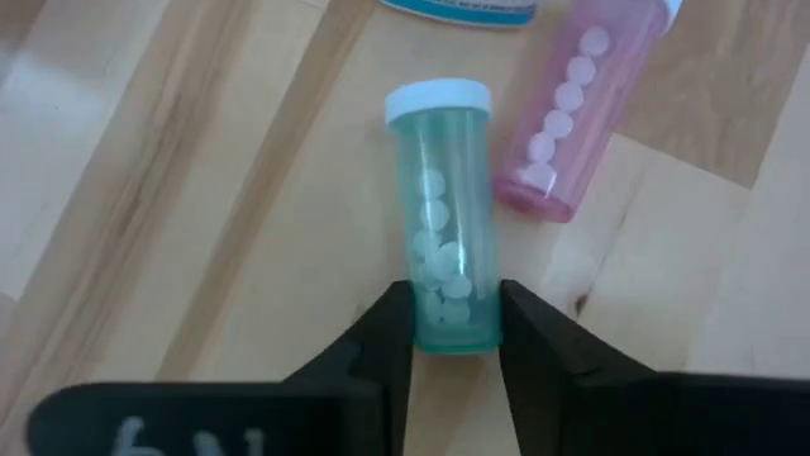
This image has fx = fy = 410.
Query: How much farther forward along the gripper's axis is the pink vial at pixel (580, 104) than the fingertips? (in inches)
Result: 0.8 inches.
Query: Sideways, where's the pink vial at pixel (580, 104) compared to the fingertips? (in inches)
Result: Right by 1.4 inches.
